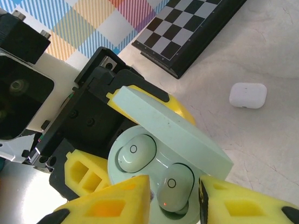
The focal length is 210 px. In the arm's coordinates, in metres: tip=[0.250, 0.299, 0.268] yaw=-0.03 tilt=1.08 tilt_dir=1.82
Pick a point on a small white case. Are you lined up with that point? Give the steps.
Small white case: at (248, 94)
Where the gripper would land if lowered straight down: (174, 186)
Offset right in the image ~ 0.021 m
Offset up in the image ~ 0.183 m
Image right, in the arm's axes = (cos(yaw), sin(yaw)) = (cos(-0.03), sin(-0.03)) = (1.000, -0.030)
Image up, in the arm's axes = (-sin(yaw), cos(yaw)) = (0.030, 1.000)
Move = offset right * image right + offset up * image up = 0.021 * (1.000, -0.030) + 0.183 * (0.030, 1.000) = (0.026, 0.182) m
New position = tip + move = (0.250, 0.299) + (0.026, 0.182) = (0.276, 0.481) m
Length of the move = sqrt(0.026**2 + 0.182**2) = 0.184 m
Lined up (within 0.02 m)? 0.184 >= 0.02, so no
